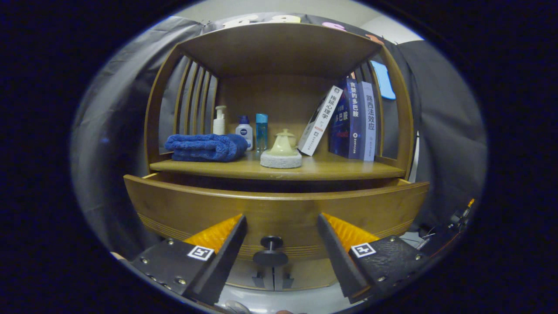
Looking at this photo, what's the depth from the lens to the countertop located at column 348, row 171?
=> It's 0.224 metres away.
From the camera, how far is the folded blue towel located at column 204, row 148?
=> About 0.251 metres.
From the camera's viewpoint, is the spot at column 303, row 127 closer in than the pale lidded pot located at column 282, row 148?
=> no
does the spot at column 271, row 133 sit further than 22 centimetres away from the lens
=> yes
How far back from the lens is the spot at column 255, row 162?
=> Close to 0.276 metres.
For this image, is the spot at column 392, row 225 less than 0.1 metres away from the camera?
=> no
